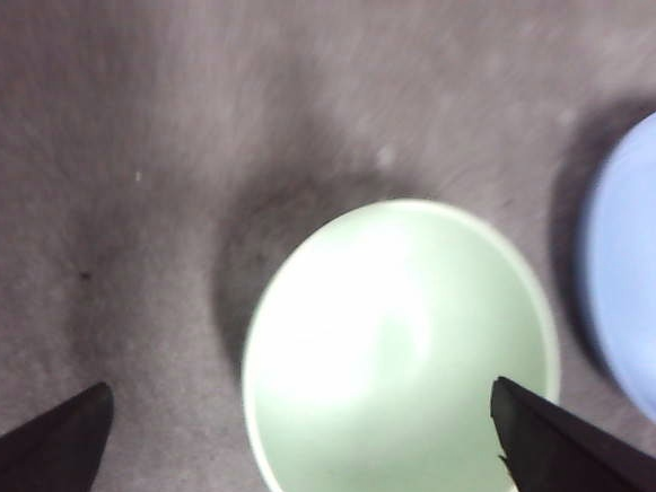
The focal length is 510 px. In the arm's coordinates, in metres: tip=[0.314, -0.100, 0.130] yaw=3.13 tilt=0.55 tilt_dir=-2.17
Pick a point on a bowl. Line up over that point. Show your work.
Bowl: at (398, 362)
Going straight down, the gripper lands at: (253, 372)
Gap right in the picture: about 0.084 m
Gap up in the picture: about -0.003 m
Picture right, in the arm's axes = (cos(yaw), sin(yaw)) = (cos(3.13), sin(3.13)) = (-1.000, 0.012)
Picture up, in the arm's axes = (-sin(yaw), cos(yaw)) = (-0.012, -1.000)
Move = gap right * picture right + gap up * picture up = 0.084 * (-1.000, 0.012) + (-0.003) * (-0.012, -1.000) = (-0.084, 0.004) m
New position = tip + move = (0.314, -0.100) + (-0.084, 0.004) = (0.230, -0.096) m
Length of the move = sqrt((-0.084)^2 + 0.004^2) = 0.084 m
Lined up to begin with (within 0.02 m)? 0.084 >= 0.02, so no
